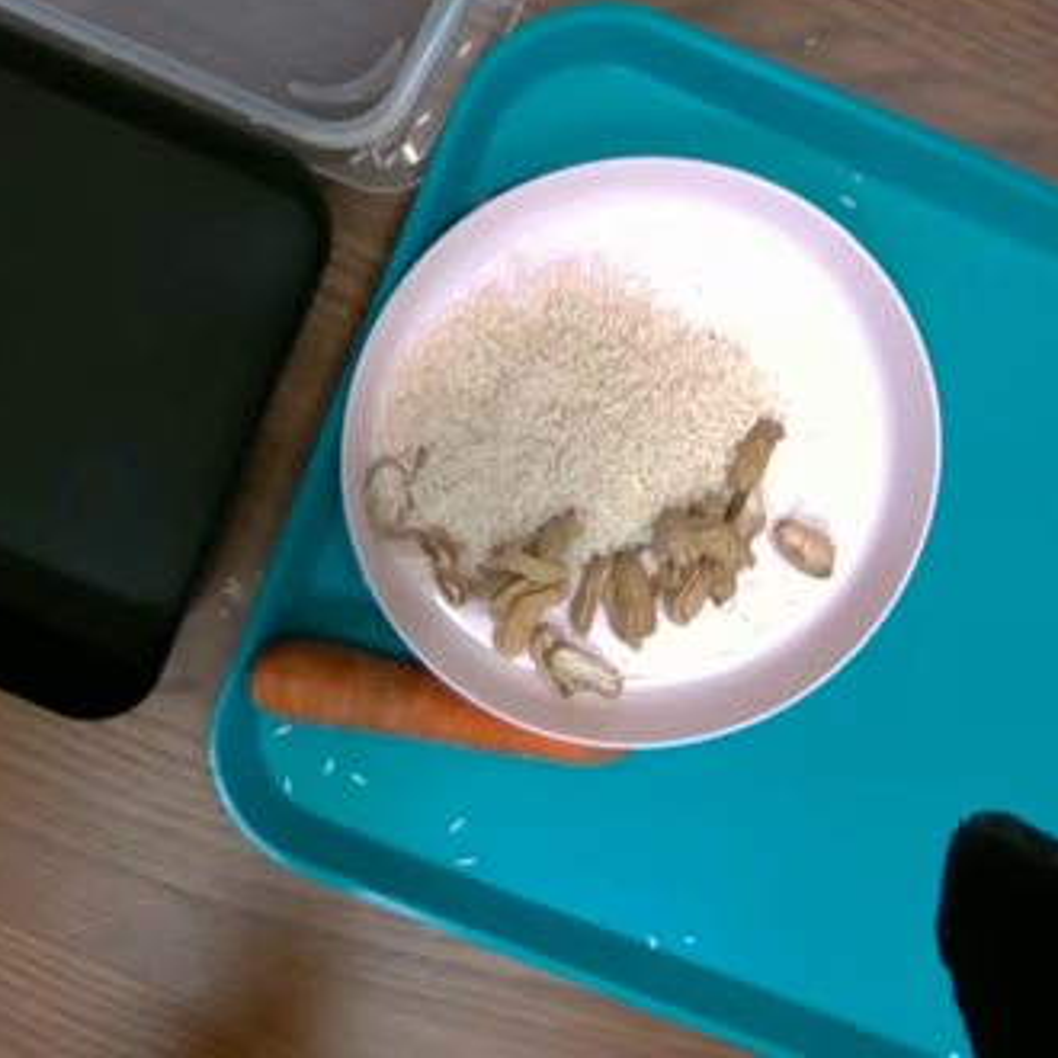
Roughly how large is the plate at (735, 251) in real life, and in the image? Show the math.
True size ≈ 18.8 cm
Opposite edges: (344, 452), (940, 452)
Size in pixels = 940 - 344 = 596 px
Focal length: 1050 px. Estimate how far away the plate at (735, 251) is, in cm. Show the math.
Depth = focal length * true size / size in pixels = 1050 * 18.8 / 596 = 33.1 cm
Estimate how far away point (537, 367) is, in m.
0.333
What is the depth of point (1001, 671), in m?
0.355
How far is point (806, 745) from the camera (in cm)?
36.2
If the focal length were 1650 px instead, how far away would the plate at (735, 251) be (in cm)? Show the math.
Depth = focal length * true size / size in pixels = 1650 * 18.8 / 596 = 52.0 cm
